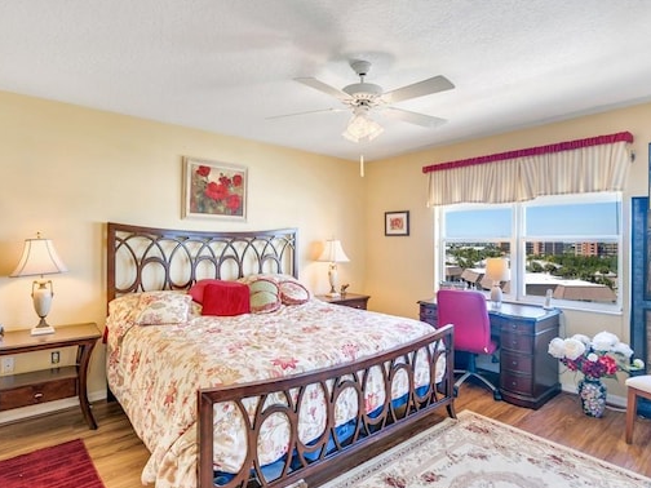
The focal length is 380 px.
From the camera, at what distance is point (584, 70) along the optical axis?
8.53ft

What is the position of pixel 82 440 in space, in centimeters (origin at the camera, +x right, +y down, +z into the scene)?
(-175, 141, 270)

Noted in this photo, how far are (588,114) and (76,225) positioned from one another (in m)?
4.71

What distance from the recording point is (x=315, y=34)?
7.02 feet

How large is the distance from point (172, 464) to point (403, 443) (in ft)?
5.19

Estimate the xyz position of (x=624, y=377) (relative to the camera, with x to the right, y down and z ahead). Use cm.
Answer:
(261, 117, 325)

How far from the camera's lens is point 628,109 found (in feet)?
10.7

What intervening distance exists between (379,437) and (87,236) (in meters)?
2.93

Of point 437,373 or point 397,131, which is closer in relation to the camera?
point 437,373

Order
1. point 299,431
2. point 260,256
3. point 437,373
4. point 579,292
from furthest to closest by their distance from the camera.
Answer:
1. point 260,256
2. point 579,292
3. point 437,373
4. point 299,431

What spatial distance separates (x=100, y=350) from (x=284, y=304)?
1.71m

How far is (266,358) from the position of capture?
84.1 inches

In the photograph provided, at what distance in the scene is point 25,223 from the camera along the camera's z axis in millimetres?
3052

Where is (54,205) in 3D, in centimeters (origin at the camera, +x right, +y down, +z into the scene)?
(-228, -32, 318)

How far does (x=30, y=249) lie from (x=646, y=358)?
488cm

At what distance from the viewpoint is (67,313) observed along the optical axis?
3215mm

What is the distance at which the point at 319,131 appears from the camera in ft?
13.2

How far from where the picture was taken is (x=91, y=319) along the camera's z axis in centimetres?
334

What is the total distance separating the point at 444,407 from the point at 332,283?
2.06 meters

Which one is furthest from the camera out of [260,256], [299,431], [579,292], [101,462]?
[260,256]

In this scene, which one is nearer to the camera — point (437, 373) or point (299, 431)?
point (299, 431)

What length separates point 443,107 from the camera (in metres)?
3.32

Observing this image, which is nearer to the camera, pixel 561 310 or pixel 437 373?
pixel 437 373
